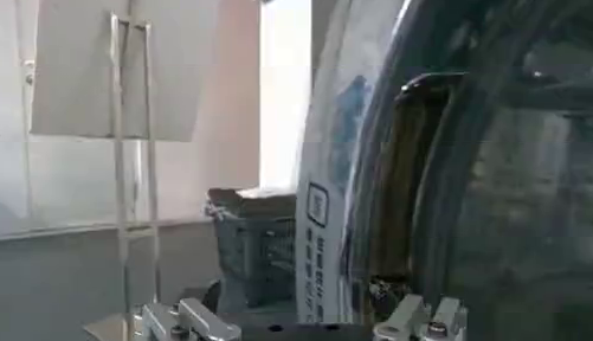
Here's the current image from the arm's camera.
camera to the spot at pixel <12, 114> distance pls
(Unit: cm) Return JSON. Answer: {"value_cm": 268.7}
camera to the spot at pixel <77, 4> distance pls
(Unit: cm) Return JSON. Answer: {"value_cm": 112.6}
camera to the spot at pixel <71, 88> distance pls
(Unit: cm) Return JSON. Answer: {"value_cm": 114.8}
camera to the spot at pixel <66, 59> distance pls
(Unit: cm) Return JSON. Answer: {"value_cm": 112.3}
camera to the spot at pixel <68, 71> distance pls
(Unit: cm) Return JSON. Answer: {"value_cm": 113.2}
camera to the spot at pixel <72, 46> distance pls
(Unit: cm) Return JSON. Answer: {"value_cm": 113.1}
